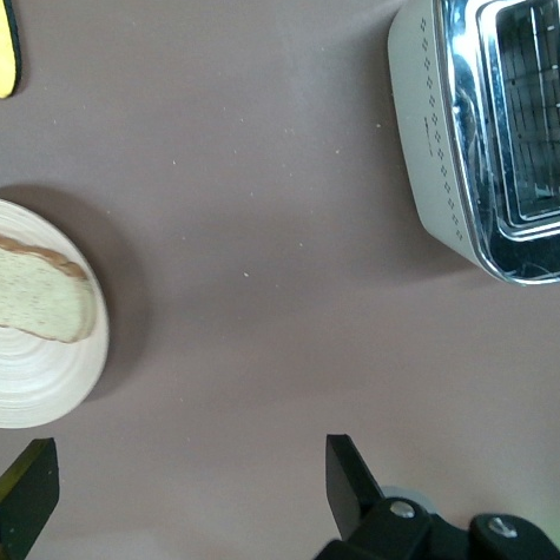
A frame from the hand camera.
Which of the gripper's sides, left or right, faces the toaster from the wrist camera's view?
Right.
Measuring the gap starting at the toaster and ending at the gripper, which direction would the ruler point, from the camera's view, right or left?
Left.
